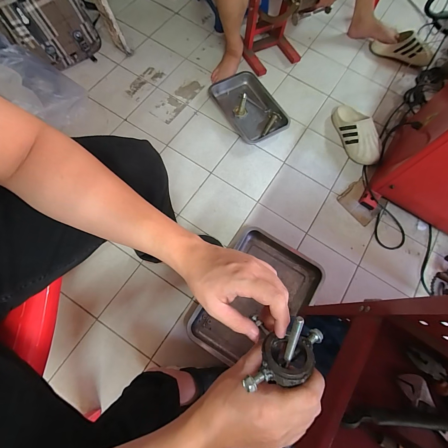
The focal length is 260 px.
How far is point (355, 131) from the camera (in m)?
0.919
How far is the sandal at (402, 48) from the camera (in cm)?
110.6
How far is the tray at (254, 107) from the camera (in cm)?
102.1
